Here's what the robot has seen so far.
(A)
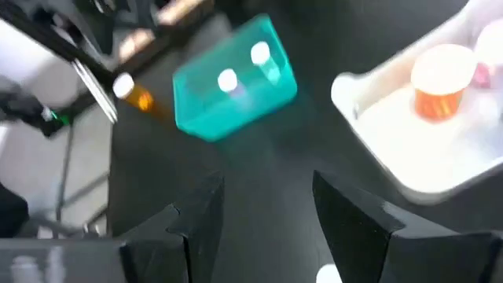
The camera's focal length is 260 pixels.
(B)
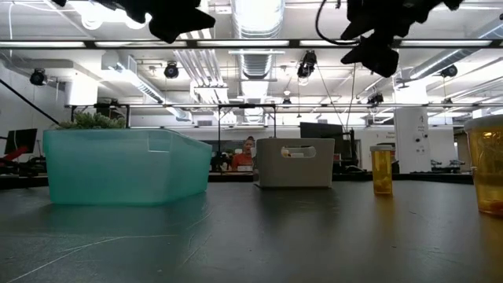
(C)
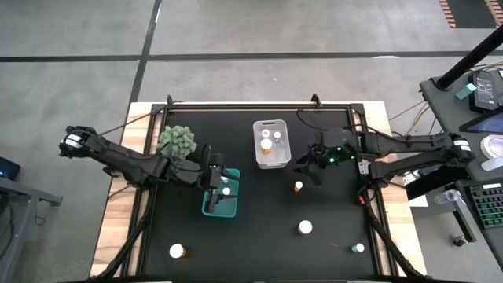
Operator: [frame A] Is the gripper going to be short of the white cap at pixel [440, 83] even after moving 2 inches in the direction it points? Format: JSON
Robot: {"value": true}
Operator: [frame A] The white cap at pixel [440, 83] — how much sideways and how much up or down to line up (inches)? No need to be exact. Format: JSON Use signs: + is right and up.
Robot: {"right_in": 6, "up_in": 1}
